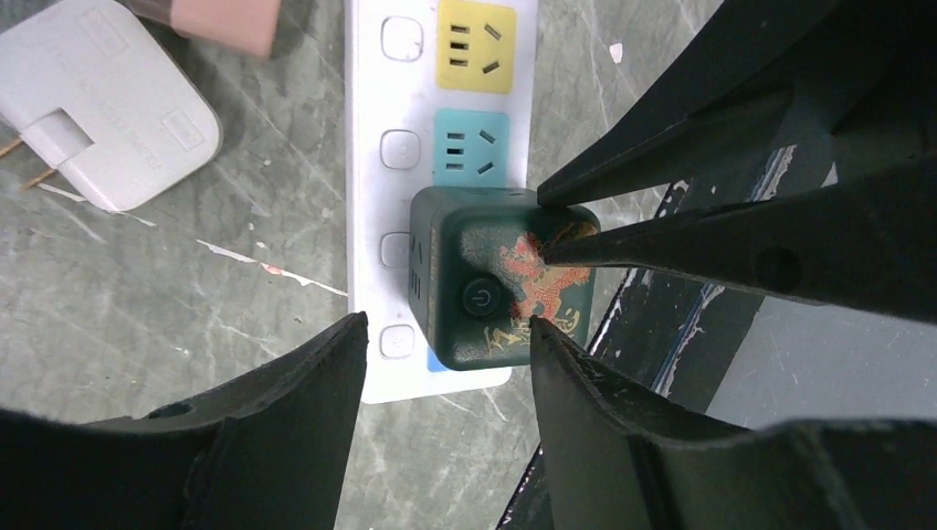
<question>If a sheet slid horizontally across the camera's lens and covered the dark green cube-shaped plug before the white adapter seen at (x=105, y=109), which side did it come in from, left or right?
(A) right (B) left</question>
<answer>A</answer>
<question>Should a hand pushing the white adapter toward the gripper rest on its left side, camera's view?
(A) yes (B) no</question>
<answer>A</answer>
